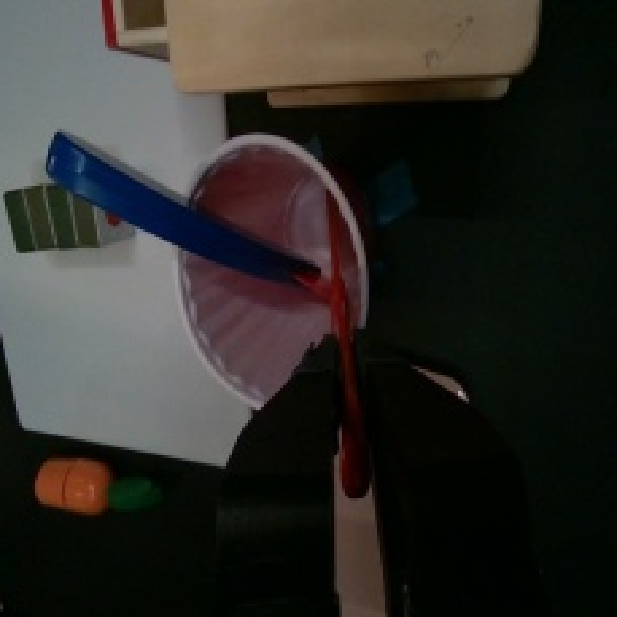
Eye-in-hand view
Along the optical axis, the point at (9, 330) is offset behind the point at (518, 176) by 19 cm.
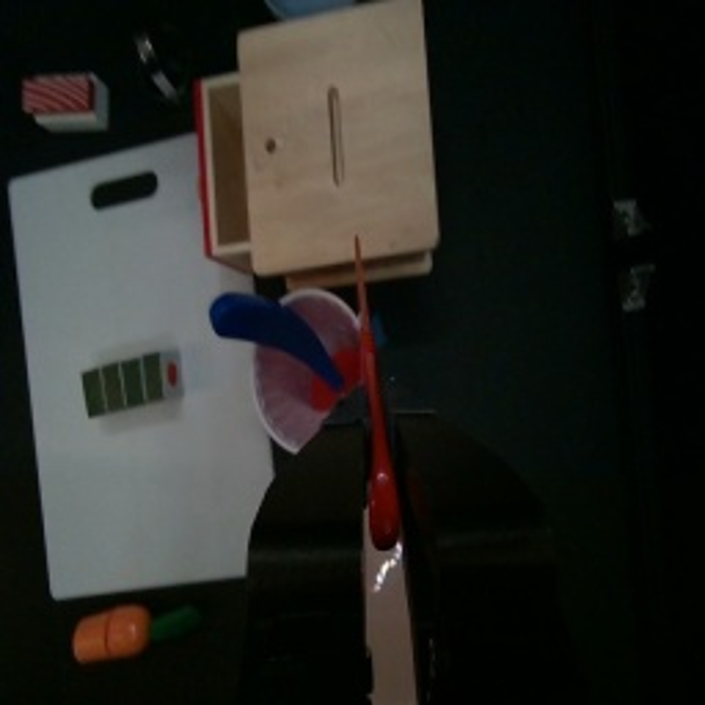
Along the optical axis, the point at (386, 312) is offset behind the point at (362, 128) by 11 cm.
